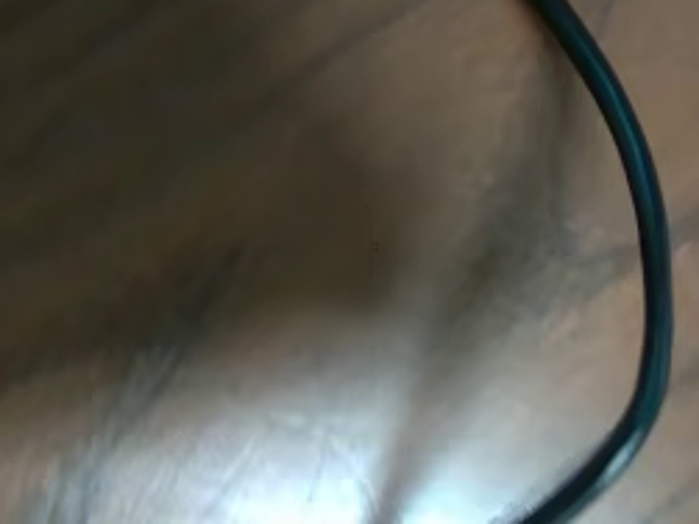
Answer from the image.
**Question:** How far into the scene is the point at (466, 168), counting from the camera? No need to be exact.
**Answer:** 6 in

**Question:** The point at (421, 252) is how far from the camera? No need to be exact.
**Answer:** 6 in

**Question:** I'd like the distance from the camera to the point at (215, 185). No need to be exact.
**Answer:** 5 in

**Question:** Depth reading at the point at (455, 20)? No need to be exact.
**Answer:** 5 in

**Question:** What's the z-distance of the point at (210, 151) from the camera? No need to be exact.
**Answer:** 5 in

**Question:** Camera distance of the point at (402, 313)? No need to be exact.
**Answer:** 6 in

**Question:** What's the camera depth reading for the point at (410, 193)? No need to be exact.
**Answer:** 6 in

